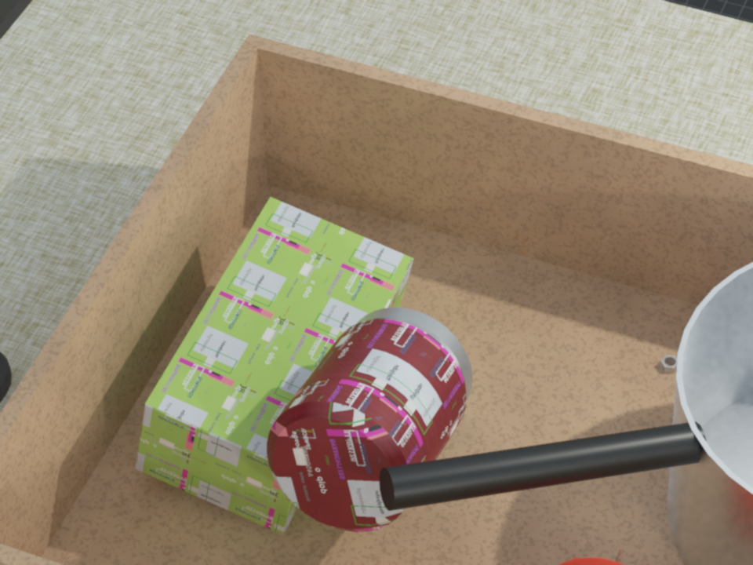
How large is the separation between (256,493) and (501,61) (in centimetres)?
41.6

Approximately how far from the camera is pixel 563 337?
141.2 centimetres

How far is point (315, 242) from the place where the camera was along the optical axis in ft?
4.49

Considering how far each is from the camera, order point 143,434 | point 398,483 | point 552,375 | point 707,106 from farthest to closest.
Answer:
point 707,106 > point 552,375 > point 143,434 > point 398,483

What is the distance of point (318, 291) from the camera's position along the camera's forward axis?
4.415ft

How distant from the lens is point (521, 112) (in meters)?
1.38

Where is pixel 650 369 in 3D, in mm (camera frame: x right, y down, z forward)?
(162, 52, 1393)

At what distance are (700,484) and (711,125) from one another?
0.37 meters

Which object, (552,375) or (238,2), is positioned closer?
(552,375)

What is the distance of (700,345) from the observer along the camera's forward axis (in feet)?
4.25

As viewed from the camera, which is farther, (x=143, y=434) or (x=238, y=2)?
(x=238, y=2)

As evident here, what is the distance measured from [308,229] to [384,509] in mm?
223

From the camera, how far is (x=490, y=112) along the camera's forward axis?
1.38 m

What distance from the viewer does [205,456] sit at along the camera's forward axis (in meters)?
1.29

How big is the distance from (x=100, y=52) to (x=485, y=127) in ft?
1.09

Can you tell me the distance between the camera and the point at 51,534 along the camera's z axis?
131.7 centimetres

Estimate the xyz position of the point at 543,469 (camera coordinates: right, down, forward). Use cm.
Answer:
(8.4, 9.4, 118.6)

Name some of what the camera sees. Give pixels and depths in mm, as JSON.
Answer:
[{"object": "box", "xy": [260, 356], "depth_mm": 1311}, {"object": "nut", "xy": [667, 367], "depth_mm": 1388}]
